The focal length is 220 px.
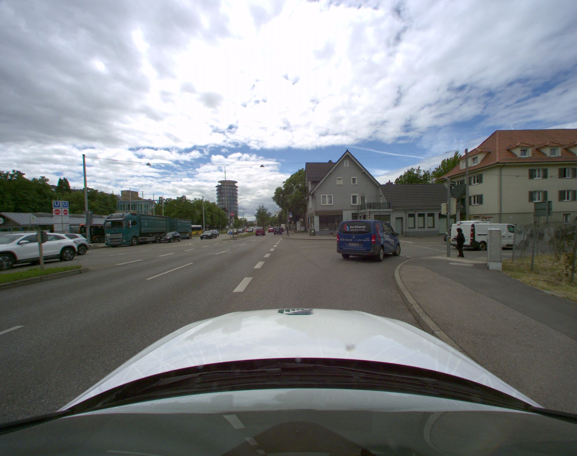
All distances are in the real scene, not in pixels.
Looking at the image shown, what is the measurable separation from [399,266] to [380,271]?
0.78 meters

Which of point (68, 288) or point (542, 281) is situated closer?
point (542, 281)

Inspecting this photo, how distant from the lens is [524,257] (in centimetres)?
745

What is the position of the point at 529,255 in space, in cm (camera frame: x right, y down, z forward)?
(761, 90, 692)

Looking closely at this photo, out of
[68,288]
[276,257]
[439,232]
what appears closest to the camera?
[68,288]

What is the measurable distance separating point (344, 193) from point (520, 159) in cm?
2181

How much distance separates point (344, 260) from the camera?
10.1 meters

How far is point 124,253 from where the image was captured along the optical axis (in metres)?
14.7

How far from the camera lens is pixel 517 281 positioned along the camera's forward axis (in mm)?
5277

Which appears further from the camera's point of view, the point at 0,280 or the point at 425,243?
the point at 425,243

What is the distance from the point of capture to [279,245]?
17568 millimetres

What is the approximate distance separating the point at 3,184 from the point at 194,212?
41.0m

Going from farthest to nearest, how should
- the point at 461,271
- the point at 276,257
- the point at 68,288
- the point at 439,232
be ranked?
the point at 439,232 → the point at 276,257 → the point at 461,271 → the point at 68,288

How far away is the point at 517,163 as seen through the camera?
88.7 feet

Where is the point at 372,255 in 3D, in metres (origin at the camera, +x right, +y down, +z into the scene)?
(3.36, 1.18, 9.06)

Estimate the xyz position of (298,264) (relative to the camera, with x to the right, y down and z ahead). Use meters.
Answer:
(0.26, 1.51, 8.71)

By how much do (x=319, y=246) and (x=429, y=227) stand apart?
735 inches

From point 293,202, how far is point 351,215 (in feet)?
57.3

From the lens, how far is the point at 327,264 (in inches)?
343

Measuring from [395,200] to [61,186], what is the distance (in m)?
96.8

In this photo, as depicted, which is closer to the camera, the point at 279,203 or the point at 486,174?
the point at 486,174

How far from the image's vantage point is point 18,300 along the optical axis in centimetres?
468

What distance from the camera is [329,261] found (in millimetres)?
9408
